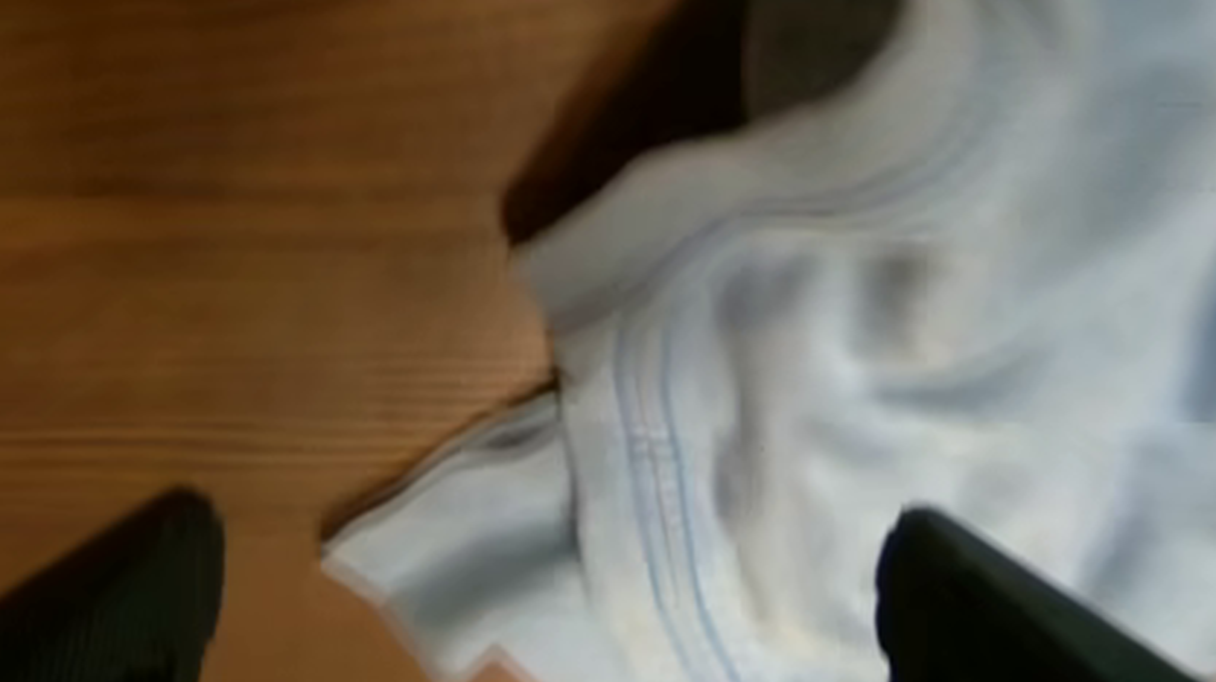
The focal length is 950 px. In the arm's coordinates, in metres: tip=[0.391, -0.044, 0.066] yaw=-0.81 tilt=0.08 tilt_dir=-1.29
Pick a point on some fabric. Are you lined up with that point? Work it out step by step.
Fabric: at (1057, 292)
Going straight down, the gripper lands at: (522, 201)
Offset right in the picture ≈ 0.100 m
Offset up in the picture ≈ -0.023 m
Picture right, in the arm's axes = (cos(yaw), sin(yaw)) = (cos(-0.81), sin(-0.81)) = (0.689, -0.724)
Picture up, in the arm's axes = (-sin(yaw), cos(yaw)) = (0.724, 0.689)
Move = offset right × picture right + offset up × picture up = 0.100 × (0.689, -0.724) + (-0.023) × (0.724, 0.689) = (0.052, -0.088) m
Target = tip + move = (0.391, -0.044) + (0.052, -0.088) = (0.443, -0.132) m
Length of the move = √(0.052² + (-0.088)²) = 0.102 m
Lined up (within 0.02 m)? 0.102 ≥ 0.02, so no
